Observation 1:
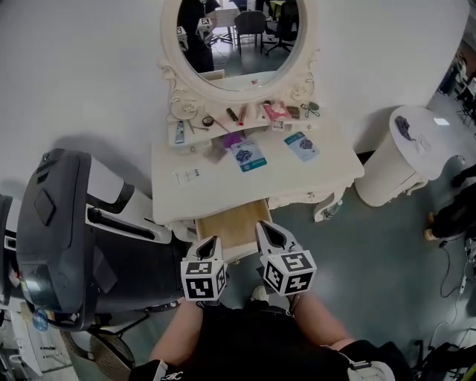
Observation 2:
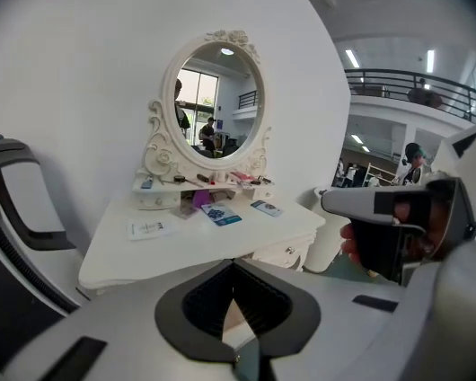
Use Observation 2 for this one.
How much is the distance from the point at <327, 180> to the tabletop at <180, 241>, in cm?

About 172.4 centimeters

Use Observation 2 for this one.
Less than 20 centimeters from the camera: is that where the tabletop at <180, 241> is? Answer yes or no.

No

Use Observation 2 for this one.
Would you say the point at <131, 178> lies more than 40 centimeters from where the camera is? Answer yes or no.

Yes

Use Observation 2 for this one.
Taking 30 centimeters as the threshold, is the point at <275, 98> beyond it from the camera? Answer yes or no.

Yes

